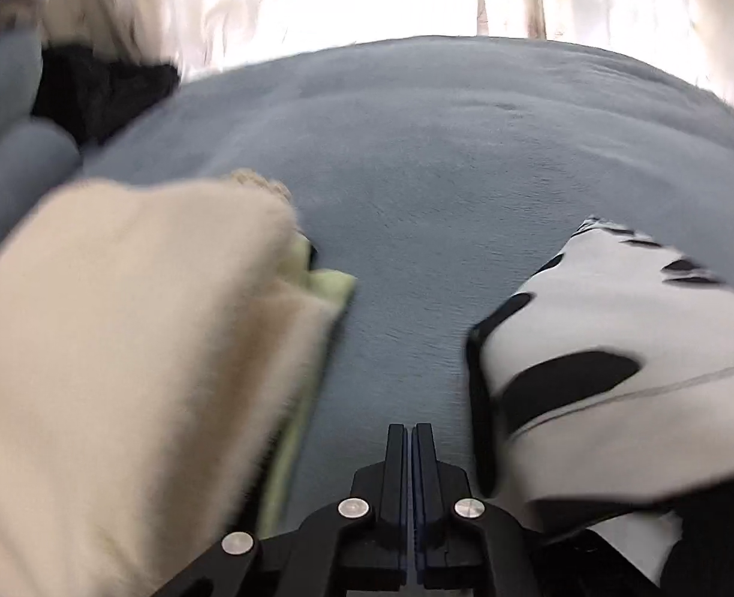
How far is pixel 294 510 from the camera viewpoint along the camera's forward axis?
0.145 meters

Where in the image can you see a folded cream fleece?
(102, 368)

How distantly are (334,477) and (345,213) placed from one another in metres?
0.179

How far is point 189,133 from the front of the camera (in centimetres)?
44.9

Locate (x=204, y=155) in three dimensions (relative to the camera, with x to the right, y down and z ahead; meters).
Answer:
(-0.193, -0.172, 0.383)

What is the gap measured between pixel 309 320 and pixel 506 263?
0.121 meters

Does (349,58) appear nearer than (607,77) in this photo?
No

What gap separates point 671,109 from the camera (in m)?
0.363

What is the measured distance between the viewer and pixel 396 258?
228 millimetres

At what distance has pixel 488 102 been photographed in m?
0.363

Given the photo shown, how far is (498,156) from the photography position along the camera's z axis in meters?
0.287

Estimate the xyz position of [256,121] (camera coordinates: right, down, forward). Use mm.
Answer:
(-142, -225, 416)

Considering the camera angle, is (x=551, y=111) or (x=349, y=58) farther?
(x=349, y=58)

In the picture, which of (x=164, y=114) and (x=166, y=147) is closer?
(x=166, y=147)

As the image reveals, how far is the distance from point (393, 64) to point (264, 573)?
61.2 cm

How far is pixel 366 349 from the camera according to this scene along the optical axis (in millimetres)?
192

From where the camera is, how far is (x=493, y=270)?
210mm

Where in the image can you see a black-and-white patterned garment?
[643,368]

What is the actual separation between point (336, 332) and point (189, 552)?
0.440 ft
